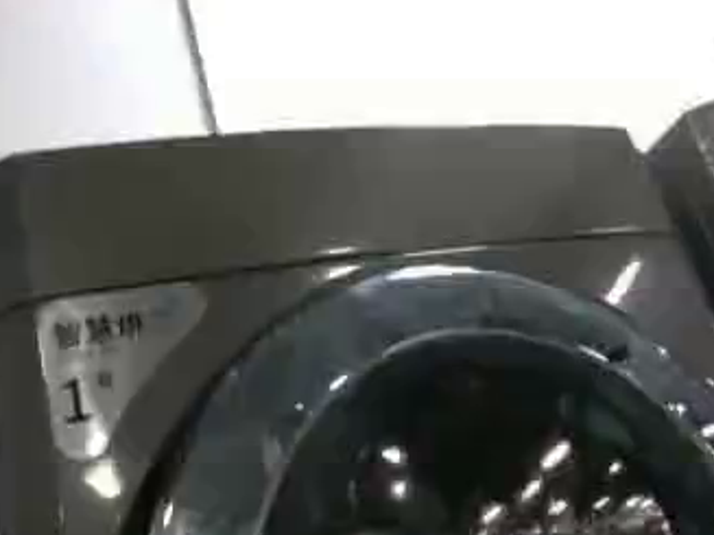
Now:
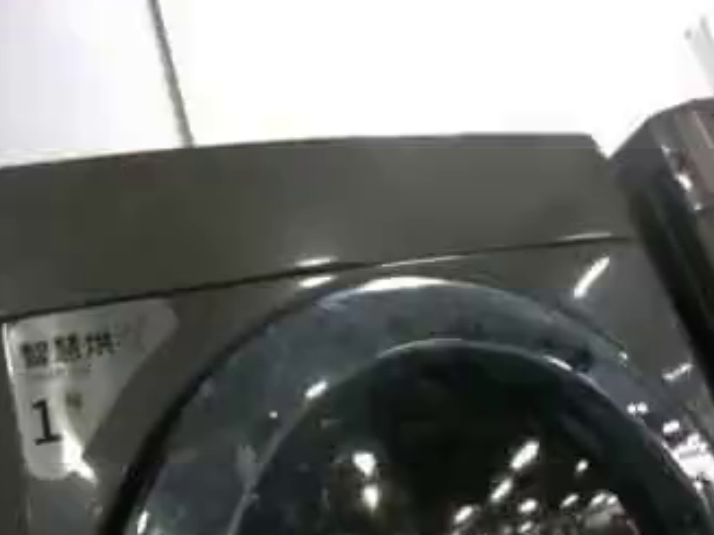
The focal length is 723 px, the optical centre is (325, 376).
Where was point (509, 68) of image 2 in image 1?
[538, 73]
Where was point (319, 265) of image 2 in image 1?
[350, 252]
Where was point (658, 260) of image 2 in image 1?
[694, 257]
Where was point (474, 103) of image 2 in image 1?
[503, 108]
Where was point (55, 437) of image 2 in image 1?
[86, 417]
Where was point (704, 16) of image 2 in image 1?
out of view
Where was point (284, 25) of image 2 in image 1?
[313, 29]
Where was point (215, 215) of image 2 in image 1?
[247, 201]
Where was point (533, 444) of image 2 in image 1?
[566, 442]
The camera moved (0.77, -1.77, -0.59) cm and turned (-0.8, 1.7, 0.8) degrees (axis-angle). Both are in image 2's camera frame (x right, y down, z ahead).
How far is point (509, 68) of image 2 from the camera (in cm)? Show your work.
In image 1: (538, 73)
Lens distortion: small
With the camera's turn undone = (538, 73) rotated by (0.8, -1.7, -0.8) degrees = (512, 61)
Parallax in y = 61 - 68 = -7 px, too small to triangulate
Depth ≈ 193.1 cm
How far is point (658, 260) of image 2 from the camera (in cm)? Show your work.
In image 1: (694, 257)
Lens distortion: small
With the camera's turn undone = (694, 257) rotated by (0.8, -1.7, -0.8) degrees = (666, 243)
Parallax in y = 243 - 260 = -17 px
Pixels from centre = 243 - 376 = -133 px
Depth = (focal length × move down - pixels from centre × move ahead) / parallax = (723 × (-1.77) - (-133) × (-0.59)) / (-17) = (-1279.71 - 78.47) / (-17) = -1358.18 / (-17) = 79.9 cm
